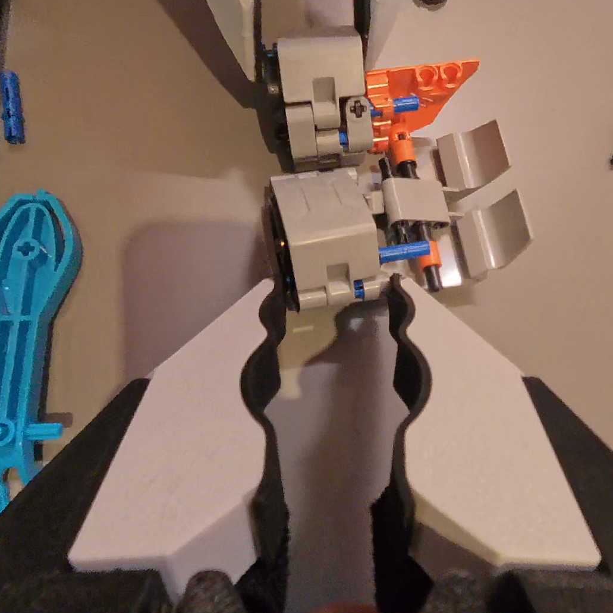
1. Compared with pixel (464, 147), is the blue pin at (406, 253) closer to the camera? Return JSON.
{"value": true}
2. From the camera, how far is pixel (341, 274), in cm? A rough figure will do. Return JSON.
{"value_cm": 14}
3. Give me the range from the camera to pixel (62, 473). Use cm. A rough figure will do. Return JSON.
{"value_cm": 7}
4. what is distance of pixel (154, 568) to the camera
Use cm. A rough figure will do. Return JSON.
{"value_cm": 6}
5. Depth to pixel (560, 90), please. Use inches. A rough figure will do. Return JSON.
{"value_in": 8}
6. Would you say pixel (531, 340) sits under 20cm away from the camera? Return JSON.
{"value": true}
